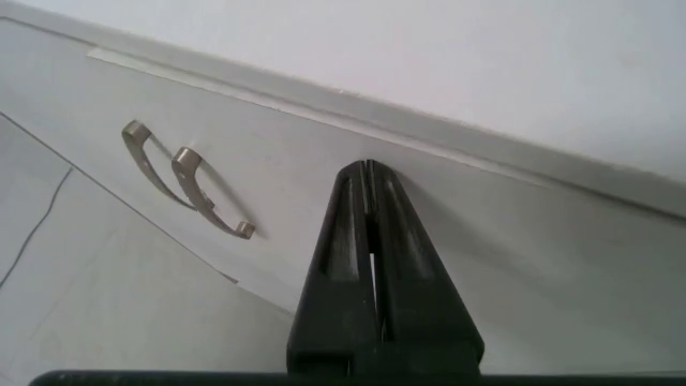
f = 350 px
the spot at pixel (132, 294) distance to camera (inches): 41
point-to-point distance the spot at pixel (121, 263)–the spot at pixel (165, 310) (inches): 9
depth at the spot at pixel (165, 310) (inches): 39
